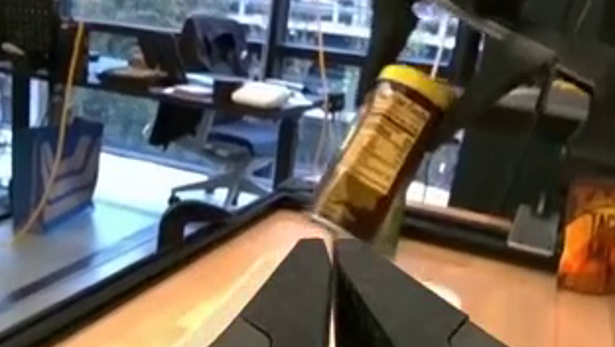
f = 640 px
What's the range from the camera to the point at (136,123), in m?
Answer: 3.6 m
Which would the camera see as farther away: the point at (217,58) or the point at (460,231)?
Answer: the point at (217,58)
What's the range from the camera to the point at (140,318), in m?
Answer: 0.5 m
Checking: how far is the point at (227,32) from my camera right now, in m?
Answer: 3.3 m
